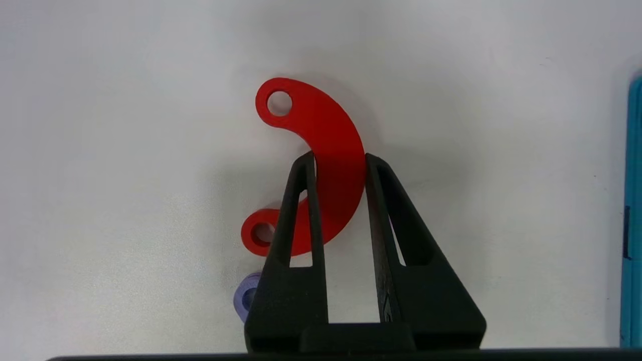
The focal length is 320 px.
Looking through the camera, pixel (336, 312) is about 5.3 inches away.
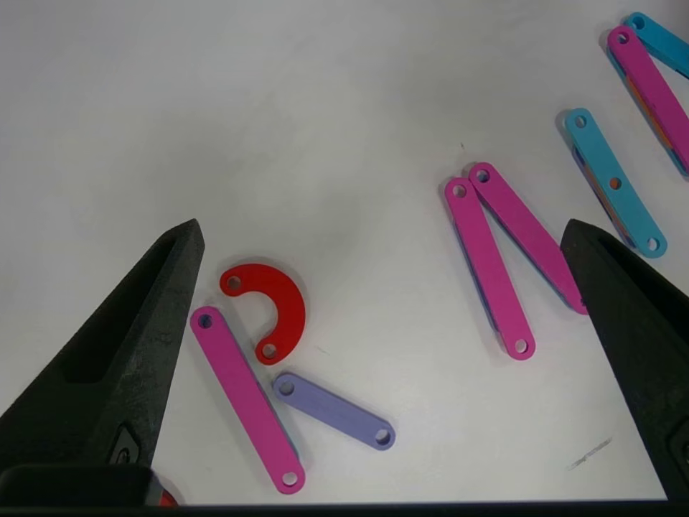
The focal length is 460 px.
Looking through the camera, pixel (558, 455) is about 12.4 inches away.
